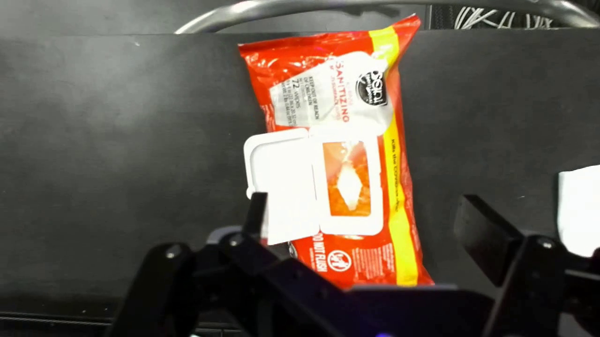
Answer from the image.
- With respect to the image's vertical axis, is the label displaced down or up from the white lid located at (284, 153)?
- Up
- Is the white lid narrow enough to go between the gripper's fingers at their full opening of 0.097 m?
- No
